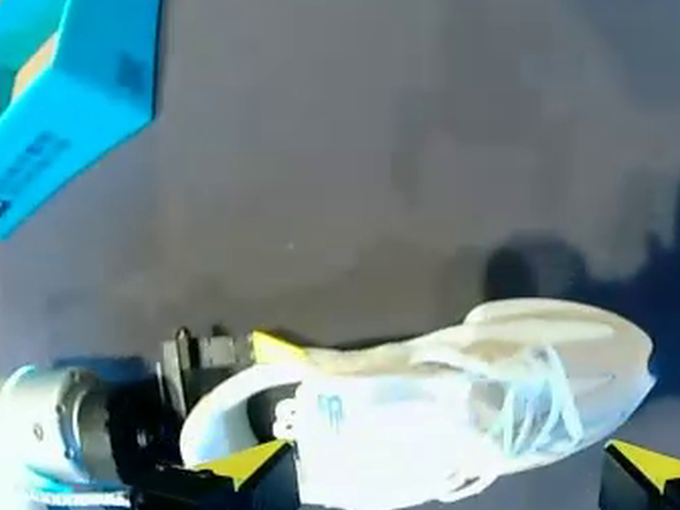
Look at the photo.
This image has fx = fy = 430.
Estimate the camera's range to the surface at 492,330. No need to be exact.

22 cm

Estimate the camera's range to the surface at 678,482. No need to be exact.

6 cm

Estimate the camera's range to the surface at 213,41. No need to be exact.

38 cm

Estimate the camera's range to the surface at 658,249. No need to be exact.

24 cm

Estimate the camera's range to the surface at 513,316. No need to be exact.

23 cm

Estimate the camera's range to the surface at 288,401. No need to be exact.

28 cm

